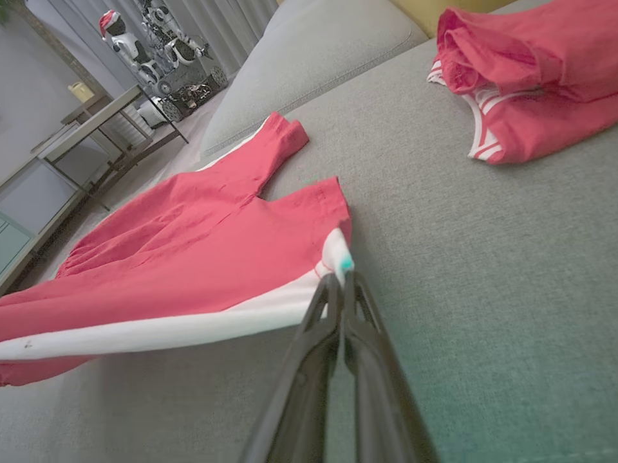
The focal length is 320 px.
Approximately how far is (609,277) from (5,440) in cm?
51.4

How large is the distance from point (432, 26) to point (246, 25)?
133.65 inches

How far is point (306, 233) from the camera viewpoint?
0.21 m

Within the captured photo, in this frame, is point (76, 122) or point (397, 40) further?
point (76, 122)

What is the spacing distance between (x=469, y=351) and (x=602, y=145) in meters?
0.14

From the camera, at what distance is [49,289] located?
0.908ft

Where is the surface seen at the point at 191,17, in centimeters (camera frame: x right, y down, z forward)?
(-116.3, -213.1, 339.9)

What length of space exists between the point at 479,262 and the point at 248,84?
80.1 cm

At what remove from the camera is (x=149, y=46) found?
3.33m

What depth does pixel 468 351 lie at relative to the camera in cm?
14.2

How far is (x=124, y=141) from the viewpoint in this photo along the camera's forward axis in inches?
123.68

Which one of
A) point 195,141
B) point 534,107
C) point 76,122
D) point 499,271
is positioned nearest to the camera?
point 499,271

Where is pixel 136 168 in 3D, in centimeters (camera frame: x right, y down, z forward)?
(-136.6, -49.2, 268.3)

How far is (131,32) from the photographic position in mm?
3371

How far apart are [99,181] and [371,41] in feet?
9.06

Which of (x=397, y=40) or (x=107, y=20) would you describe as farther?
(x=107, y=20)

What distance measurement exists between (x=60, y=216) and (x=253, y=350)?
266.8 cm

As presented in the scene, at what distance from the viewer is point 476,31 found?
21.6 centimetres

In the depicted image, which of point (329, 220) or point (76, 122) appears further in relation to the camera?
point (76, 122)

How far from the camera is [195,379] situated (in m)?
0.22

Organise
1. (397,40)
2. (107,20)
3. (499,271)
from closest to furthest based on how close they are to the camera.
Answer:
(499,271), (397,40), (107,20)

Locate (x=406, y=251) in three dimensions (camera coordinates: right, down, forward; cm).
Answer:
(5.9, 1.2, 18.9)

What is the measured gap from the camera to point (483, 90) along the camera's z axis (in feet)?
0.72
